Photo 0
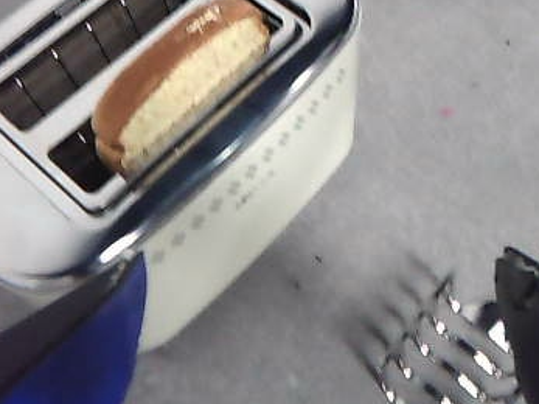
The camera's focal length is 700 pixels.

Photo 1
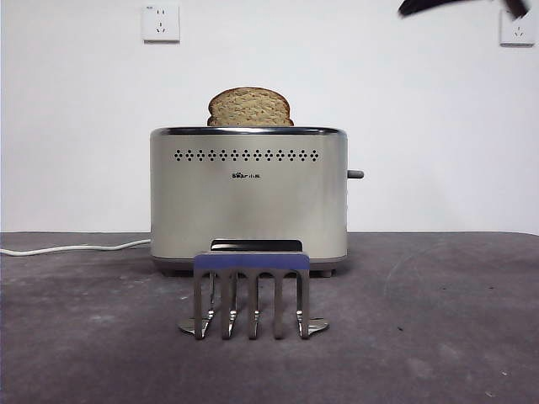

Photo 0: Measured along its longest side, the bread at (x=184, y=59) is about 106 millimetres.
